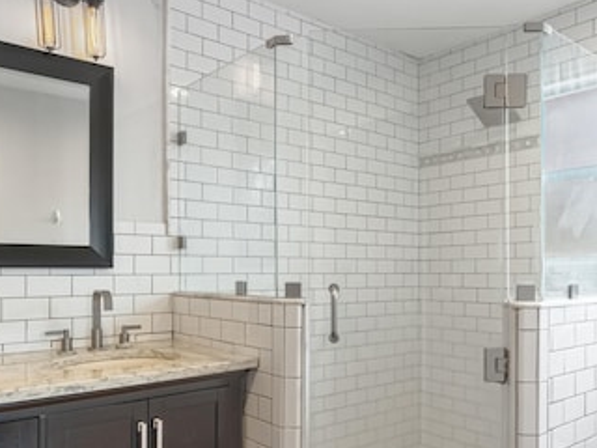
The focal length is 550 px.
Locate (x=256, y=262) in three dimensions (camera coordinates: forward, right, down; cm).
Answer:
(225, -17, 16)

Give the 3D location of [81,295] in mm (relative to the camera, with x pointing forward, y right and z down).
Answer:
(2269, -907, 305)

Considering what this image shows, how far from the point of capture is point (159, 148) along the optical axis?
256 centimetres

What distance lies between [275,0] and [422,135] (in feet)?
3.45

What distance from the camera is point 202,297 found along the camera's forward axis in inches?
90.5

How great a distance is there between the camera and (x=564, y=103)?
2.17m

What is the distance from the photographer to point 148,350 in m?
2.29

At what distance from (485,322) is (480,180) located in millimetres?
729

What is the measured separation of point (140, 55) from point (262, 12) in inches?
29.8

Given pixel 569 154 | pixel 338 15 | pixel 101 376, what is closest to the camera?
pixel 101 376

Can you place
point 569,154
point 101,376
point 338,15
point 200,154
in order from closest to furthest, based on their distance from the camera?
point 101,376, point 569,154, point 200,154, point 338,15

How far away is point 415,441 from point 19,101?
8.17 feet

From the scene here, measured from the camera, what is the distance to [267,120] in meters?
2.48

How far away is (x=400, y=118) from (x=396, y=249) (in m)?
0.72

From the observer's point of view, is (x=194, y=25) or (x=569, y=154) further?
(x=194, y=25)

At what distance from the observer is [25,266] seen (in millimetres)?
2124

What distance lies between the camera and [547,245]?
6.50 ft

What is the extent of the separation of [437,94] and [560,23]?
79 centimetres

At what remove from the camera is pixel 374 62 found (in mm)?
3100

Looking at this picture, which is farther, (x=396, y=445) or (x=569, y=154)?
(x=396, y=445)

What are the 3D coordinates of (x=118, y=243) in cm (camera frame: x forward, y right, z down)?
(239, -79, 9)

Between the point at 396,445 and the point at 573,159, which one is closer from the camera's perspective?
the point at 573,159

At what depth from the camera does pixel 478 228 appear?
8.91 ft
